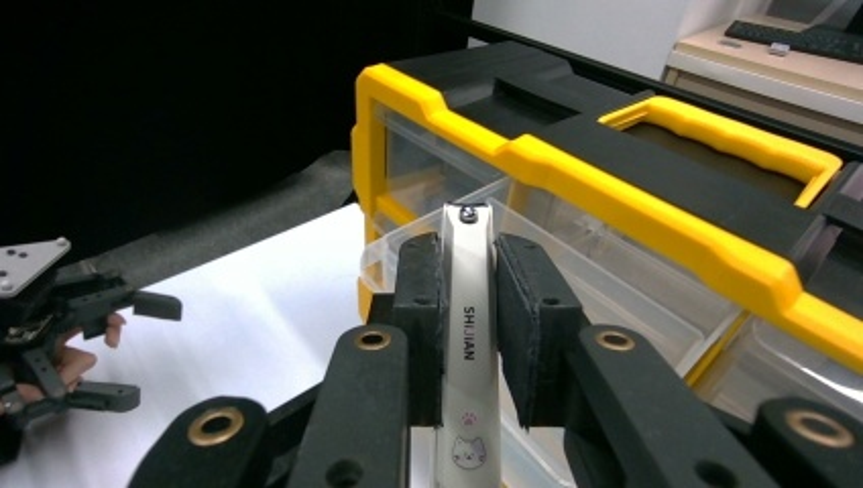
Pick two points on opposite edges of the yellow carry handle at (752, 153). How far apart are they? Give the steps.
Actual size ~ 10.8 cm
Edges: (636, 104), (825, 185)
Size in the image = sqrt((825 - 636)**2 + (185 - 104)**2) = 206 px
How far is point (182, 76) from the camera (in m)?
1.231
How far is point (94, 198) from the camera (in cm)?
125.9
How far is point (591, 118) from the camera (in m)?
0.251
